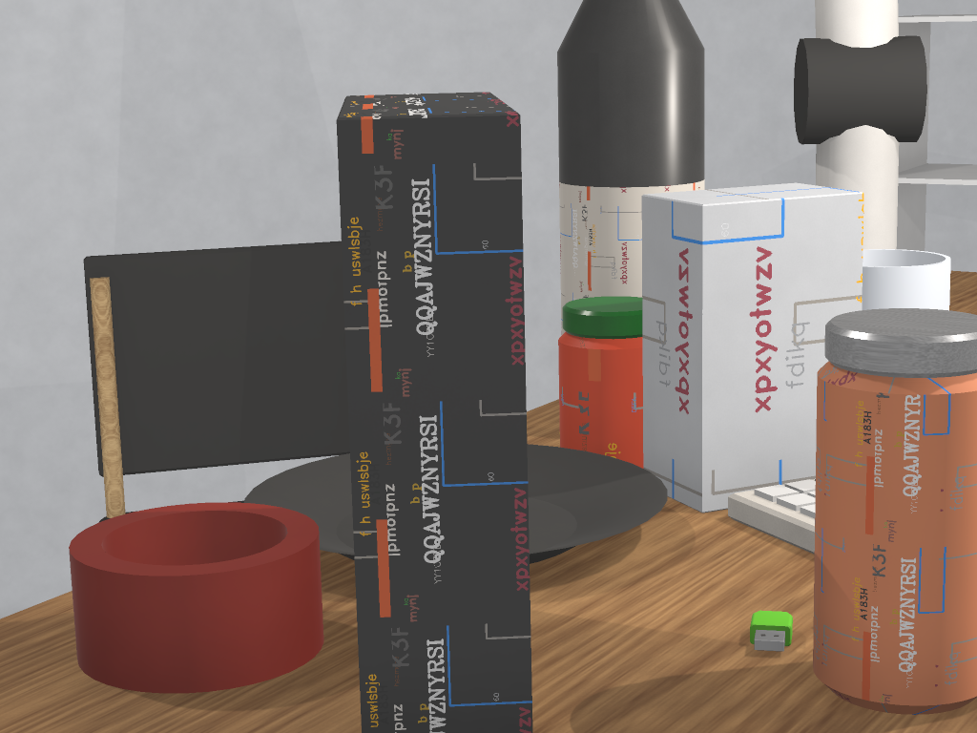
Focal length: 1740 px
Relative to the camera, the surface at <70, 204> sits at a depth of 3.40 m.
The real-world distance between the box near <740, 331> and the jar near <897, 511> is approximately 0.28 m.
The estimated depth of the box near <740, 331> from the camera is 0.89 m.
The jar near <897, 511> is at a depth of 0.62 m.
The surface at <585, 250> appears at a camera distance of 1.03 m.
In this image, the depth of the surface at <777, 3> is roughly 3.72 m.
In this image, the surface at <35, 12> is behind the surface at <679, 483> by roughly 2.39 m.
